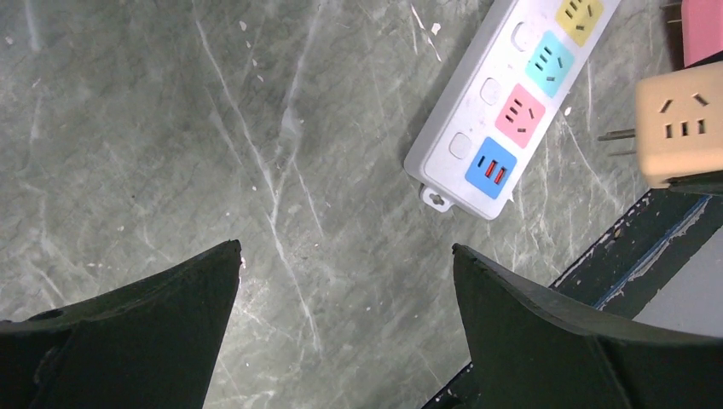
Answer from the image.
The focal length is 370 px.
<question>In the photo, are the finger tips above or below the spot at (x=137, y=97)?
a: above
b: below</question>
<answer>b</answer>
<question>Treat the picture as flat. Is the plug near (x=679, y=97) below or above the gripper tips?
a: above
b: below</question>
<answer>a</answer>
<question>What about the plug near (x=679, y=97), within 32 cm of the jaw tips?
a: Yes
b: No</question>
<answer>a</answer>
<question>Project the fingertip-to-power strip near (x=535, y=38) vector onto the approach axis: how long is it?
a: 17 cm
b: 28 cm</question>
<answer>a</answer>
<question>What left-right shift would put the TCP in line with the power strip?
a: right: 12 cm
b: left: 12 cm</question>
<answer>a</answer>
